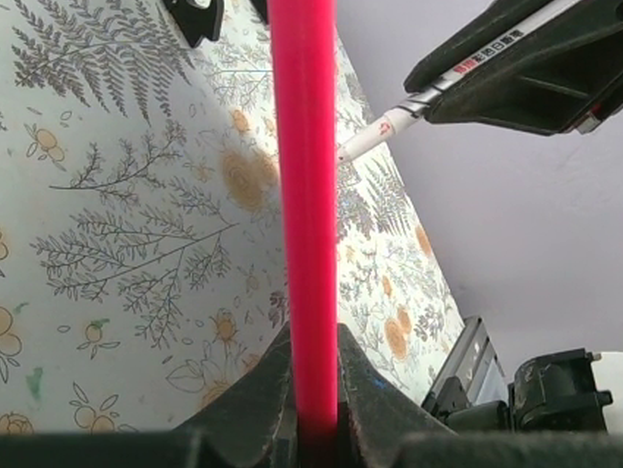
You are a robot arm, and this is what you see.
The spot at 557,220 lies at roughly seventy-two centimetres from the camera.
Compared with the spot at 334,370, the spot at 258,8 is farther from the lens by forty-six centimetres.
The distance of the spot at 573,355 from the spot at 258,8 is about forty-two centimetres.
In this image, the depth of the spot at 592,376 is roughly forty-five centimetres.
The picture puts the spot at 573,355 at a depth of forty-seven centimetres.
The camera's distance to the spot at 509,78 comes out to twenty-three centimetres.
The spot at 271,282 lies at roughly thirty-nine centimetres from the camera.
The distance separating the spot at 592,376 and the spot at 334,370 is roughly forty-four centimetres.
